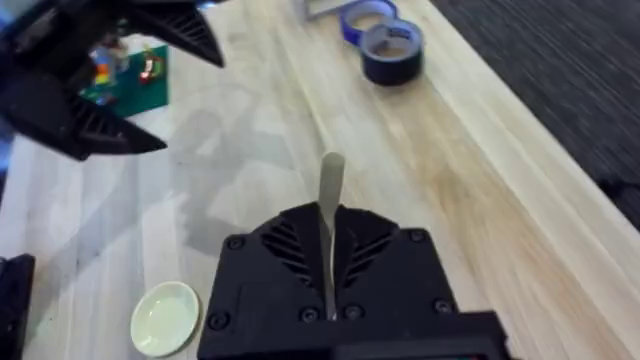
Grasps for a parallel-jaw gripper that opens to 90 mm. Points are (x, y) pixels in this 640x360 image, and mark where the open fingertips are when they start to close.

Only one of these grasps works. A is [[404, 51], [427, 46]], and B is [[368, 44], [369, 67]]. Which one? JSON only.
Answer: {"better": "A", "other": "too_narrow"}

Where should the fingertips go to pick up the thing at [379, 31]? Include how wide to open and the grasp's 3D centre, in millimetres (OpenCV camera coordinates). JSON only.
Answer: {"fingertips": [[352, 57], [387, 53]], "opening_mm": 54, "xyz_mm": [71, -185, 566]}

